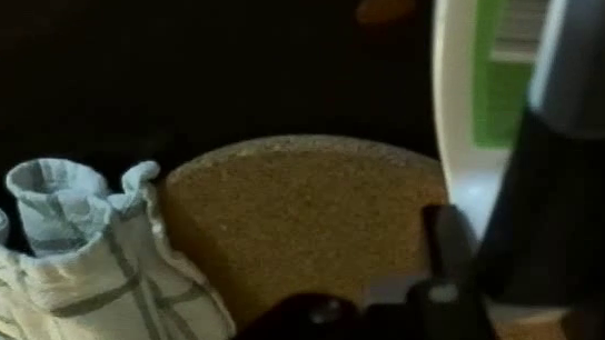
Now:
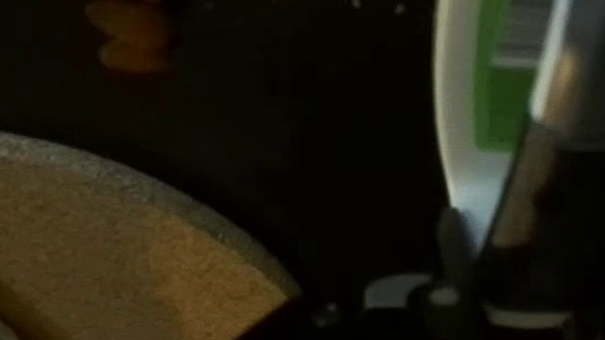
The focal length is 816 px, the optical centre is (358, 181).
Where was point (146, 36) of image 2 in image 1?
out of view
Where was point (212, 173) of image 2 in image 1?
hidden
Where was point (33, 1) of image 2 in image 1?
out of view
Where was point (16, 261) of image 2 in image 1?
[284, 280]
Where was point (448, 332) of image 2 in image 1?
on the gripper
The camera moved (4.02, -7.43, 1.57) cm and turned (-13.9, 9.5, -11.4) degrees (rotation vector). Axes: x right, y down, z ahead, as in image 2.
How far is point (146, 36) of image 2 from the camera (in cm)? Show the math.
Match in image 1: out of view, so can't triangulate
Depth: about 19.2 cm
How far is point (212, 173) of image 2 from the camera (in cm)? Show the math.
Match in image 1: hidden, so can't triangulate
Depth: about 23.5 cm
